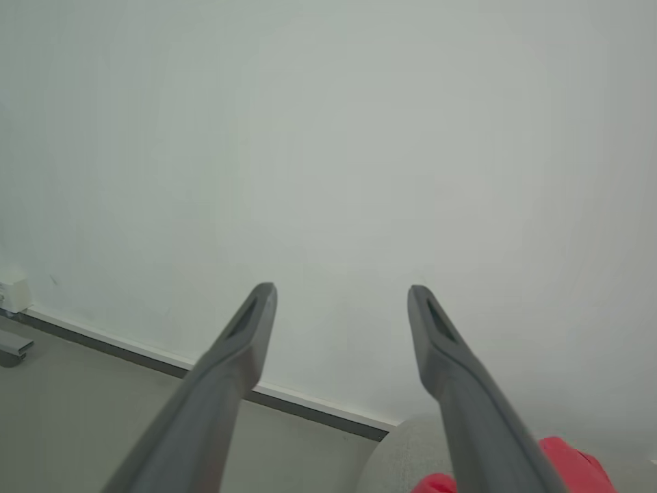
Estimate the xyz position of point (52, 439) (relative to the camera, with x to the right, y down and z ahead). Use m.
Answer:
(-0.562, 0.390, 0.652)

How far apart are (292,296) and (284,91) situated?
371 millimetres

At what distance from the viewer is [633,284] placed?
491mm

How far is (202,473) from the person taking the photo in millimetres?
58

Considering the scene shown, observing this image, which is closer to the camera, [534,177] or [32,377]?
[534,177]

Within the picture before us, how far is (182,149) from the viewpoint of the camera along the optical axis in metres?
0.646

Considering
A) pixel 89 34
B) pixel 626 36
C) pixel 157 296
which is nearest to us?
pixel 626 36

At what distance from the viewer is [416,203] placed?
555 millimetres

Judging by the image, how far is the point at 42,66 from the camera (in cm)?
67.4

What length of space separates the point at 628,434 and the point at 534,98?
2.124 feet

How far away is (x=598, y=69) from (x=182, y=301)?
849 millimetres

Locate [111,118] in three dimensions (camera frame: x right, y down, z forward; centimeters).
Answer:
(-41.4, -24.3, 66.7)

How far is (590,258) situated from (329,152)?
45.3 cm

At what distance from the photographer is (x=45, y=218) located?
79.9cm

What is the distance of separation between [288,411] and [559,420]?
0.582 metres

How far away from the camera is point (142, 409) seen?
2.461 feet

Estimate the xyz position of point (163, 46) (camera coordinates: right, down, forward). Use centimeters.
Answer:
(-27.9, -33.8, 59.6)

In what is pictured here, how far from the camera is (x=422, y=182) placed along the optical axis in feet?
1.779

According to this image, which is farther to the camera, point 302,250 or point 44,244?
point 44,244

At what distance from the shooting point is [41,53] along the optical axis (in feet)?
2.179

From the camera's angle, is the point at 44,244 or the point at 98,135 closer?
the point at 98,135

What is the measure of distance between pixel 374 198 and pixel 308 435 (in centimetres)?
56.0

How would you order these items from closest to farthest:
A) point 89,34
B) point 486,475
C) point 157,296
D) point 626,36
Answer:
point 486,475, point 626,36, point 89,34, point 157,296
